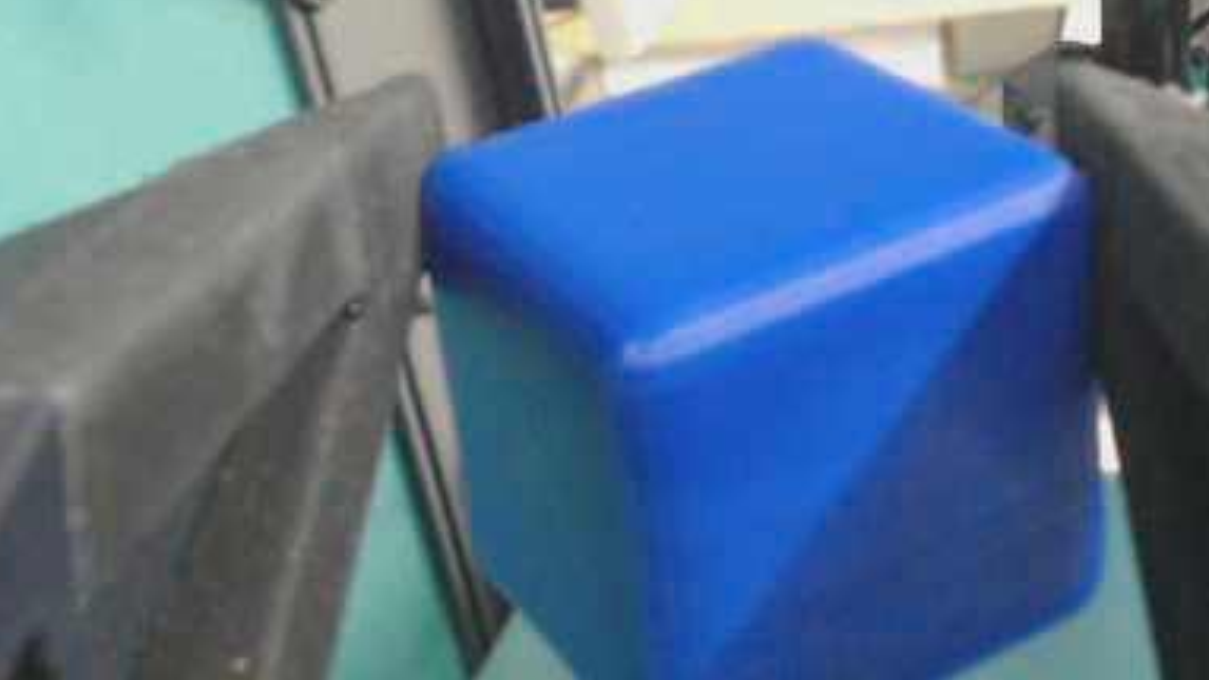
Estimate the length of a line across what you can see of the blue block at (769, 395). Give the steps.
True size ≈ 4.7 cm
Edge pixels: (461, 445), (1086, 345)
Apparent size = √((1086 - 461)² + (445 - 345)²) = 633 px
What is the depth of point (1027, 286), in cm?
13.8
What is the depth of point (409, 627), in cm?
68.4
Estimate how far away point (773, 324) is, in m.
0.129
